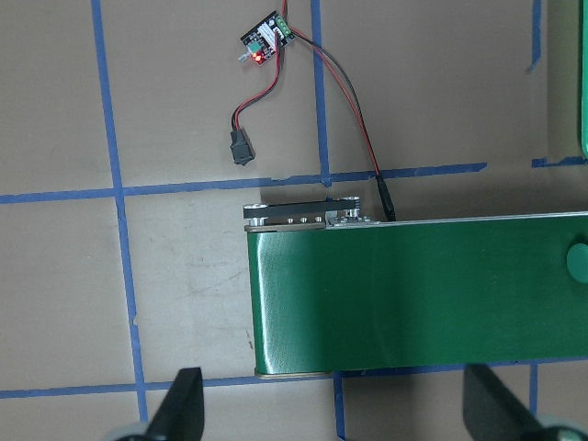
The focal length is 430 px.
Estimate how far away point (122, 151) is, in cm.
48.5
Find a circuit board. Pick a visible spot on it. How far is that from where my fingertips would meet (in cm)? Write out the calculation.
Where the fingertips would meet: at (329, 374), depth ~ 16.0 cm
Circuit board: at (258, 40), depth ~ 46.6 cm
Forward = object depth - fingertip depth = 46.6 - 16.0 = 30.6 cm
Right of the fingertips ~ -5.4 cm
Down from the fingertips ~ -25.6 cm
Straight-line distance = sqrt(forward**2 + right**2 + down**2) = sqrt(30.6**2 + (-5.4)**2 + (-25.6)**2) = 40.3 cm
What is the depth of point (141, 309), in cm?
50.9
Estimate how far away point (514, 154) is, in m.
0.488
